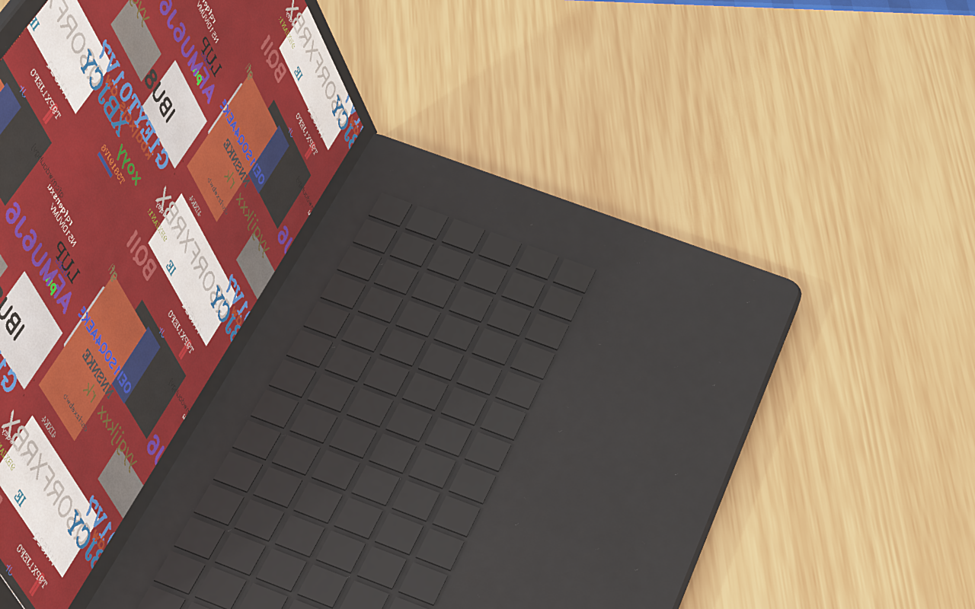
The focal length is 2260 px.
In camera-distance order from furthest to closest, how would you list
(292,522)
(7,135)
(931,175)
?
(931,175)
(292,522)
(7,135)

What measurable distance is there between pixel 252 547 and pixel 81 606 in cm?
7.6

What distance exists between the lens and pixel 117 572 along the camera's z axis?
946 mm

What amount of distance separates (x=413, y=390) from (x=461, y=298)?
0.197ft

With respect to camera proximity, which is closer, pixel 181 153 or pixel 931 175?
pixel 181 153

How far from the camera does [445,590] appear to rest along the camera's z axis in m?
0.957

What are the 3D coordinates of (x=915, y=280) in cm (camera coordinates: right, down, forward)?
(21.1, -1.2, 111.2)

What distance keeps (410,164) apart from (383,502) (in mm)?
202

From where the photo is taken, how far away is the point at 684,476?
100.7 cm

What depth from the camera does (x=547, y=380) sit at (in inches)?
40.72

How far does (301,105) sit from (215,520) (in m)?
0.212

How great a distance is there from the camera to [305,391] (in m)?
1.016

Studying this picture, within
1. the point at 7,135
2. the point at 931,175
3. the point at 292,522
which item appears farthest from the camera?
the point at 931,175

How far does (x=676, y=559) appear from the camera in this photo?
3.210 feet

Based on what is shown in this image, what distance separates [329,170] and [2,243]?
23.6 cm

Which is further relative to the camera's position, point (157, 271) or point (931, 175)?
point (931, 175)

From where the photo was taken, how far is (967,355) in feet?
3.559

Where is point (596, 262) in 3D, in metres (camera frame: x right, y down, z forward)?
(0.052, -0.020, 1.083)

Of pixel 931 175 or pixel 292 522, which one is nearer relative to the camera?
pixel 292 522

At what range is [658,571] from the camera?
38.33 inches

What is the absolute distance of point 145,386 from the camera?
96.5 cm

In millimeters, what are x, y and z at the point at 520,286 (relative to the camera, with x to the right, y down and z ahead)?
(16, -8, 1067)

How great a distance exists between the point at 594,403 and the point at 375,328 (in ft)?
0.350
